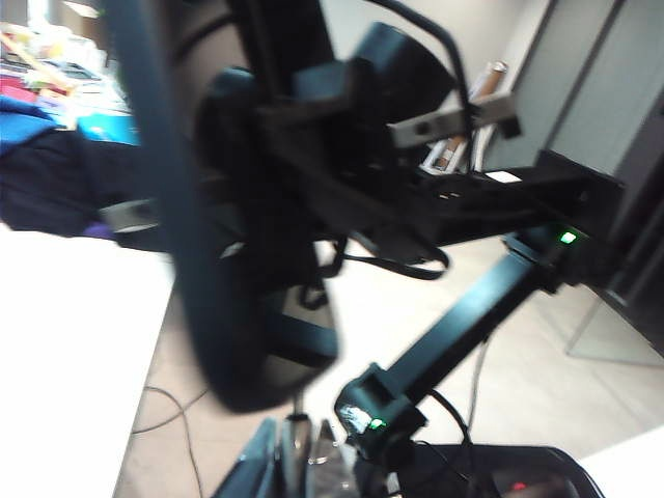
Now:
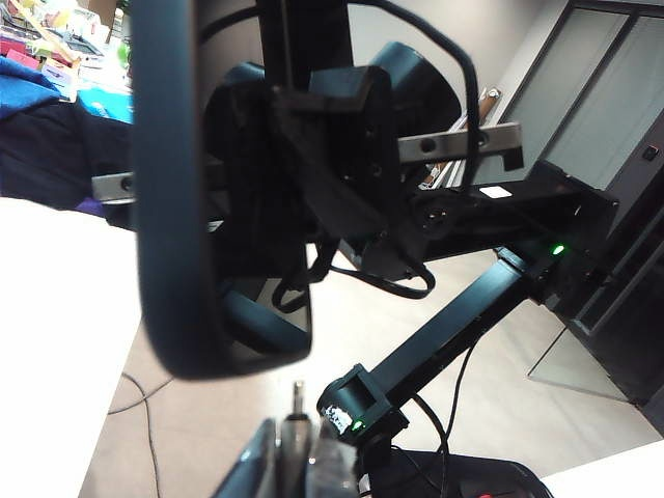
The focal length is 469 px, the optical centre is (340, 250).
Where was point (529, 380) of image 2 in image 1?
[569, 357]
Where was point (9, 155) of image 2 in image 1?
[13, 189]
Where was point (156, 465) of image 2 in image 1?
[196, 477]
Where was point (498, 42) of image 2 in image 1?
[499, 16]
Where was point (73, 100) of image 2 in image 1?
[71, 127]
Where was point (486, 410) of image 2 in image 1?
[525, 392]
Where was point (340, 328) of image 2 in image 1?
[368, 324]
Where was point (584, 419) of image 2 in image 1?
[629, 392]
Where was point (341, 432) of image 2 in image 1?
[361, 431]
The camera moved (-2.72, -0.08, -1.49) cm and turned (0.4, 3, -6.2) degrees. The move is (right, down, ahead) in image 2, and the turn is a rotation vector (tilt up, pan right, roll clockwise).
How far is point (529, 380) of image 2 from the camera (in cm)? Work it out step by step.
In image 1: (569, 357)
Lens distortion: small
Without the rotation = (569, 357) rotated by (-0.4, -3, 6.2) degrees = (527, 380)
Disparity in x = 527 − 529 = -2 px, too small to triangulate
Estimated depth ≈ 281.1 cm
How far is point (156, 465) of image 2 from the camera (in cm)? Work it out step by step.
In image 1: (196, 477)
Lens distortion: small
Without the rotation = (196, 477) rotated by (-0.4, -3, 6.2) degrees = (144, 467)
Disparity in x = 144 − 156 = -12 px
Pixels from centre = 144 − 340 = -196 px
Depth = (focal length × move right − pixels from centre × move ahead) ÷ disparity = (469 × (-2.72) − (-196) × (-1.49)) ÷ (-12) = (-1275.68 − 292.04) ÷ (-12) = -1567.72 ÷ (-12) = 130.6 cm
